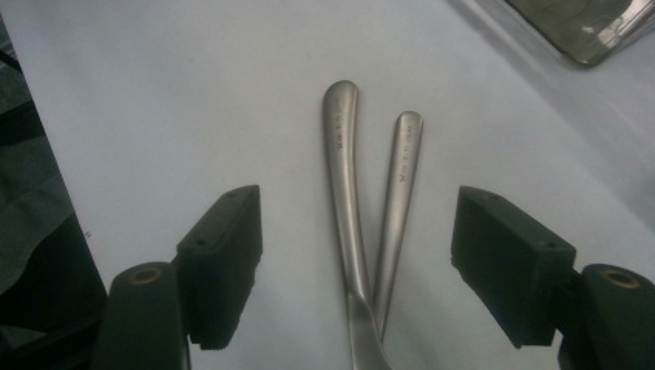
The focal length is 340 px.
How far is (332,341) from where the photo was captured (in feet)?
0.458

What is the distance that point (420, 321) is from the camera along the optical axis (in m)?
0.139

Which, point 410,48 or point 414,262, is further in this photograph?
point 410,48

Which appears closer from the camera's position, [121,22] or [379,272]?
[379,272]

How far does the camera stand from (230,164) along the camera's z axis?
167mm

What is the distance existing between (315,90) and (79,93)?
0.439 feet

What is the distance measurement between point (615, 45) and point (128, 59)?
25.0 centimetres

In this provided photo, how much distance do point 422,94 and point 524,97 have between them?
1.98 inches

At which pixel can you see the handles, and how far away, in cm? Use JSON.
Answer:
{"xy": [346, 208], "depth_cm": 15.4}

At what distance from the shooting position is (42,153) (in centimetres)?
24.9

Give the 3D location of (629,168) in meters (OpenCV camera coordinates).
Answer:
(0.138, -0.007, 0.152)

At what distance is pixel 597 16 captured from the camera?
0.476ft

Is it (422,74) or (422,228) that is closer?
(422,228)

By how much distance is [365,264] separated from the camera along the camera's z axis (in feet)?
0.483

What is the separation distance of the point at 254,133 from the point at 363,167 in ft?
0.192

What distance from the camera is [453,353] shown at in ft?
0.442

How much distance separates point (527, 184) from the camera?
0.504ft

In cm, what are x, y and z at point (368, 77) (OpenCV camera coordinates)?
(2.2, -5.7, 17.7)
